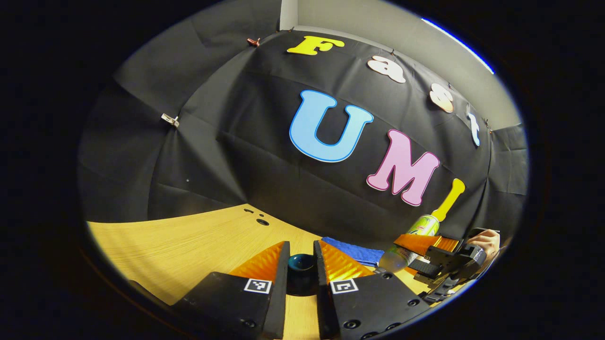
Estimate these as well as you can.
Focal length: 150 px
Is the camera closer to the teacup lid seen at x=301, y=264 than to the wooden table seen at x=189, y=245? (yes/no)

Yes

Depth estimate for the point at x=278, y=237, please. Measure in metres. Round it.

The camera is 0.51 m from the point at x=278, y=237.

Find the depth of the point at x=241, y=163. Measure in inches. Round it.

Around 27 in.

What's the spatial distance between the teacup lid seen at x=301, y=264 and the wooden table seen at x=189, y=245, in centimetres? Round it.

About 27 cm, straight-line.

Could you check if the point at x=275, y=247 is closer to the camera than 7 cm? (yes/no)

No

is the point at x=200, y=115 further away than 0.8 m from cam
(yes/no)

No

